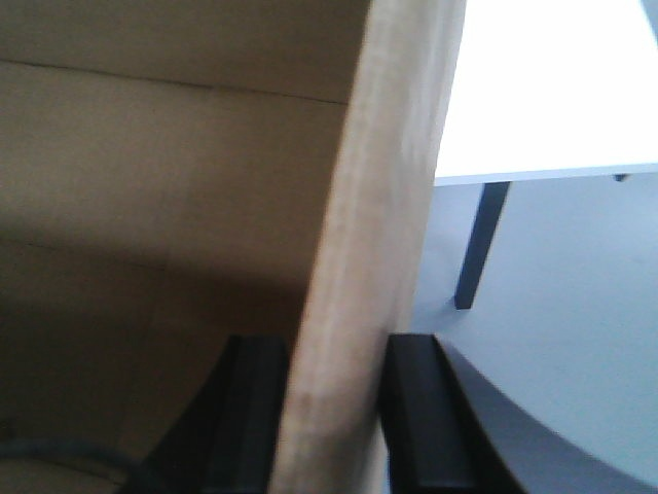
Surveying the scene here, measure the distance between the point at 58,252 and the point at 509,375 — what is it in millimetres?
983

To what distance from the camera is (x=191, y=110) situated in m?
0.334

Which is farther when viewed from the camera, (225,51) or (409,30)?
(225,51)

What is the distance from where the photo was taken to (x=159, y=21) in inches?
11.36

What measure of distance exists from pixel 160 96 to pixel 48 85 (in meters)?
0.092

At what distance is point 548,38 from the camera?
1.885 feet

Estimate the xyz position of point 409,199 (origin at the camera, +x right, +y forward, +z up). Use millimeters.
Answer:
(19, 119, 7)

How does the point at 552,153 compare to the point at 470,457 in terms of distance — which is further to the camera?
the point at 552,153

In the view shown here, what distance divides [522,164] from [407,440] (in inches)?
20.10

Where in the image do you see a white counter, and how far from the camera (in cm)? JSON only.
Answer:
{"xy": [556, 81], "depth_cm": 55.8}

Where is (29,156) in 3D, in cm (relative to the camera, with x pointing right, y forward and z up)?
(-20.7, 35.3, 5.0)

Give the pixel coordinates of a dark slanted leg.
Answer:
[479, 248]

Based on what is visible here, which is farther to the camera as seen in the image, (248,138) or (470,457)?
(248,138)

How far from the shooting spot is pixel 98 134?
340 mm

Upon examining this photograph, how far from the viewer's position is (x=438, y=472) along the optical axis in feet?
0.238

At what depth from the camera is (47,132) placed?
1.152 ft

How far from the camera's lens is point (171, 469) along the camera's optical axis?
0.070m

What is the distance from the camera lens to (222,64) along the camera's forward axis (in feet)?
0.996

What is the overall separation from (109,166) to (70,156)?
0.032m
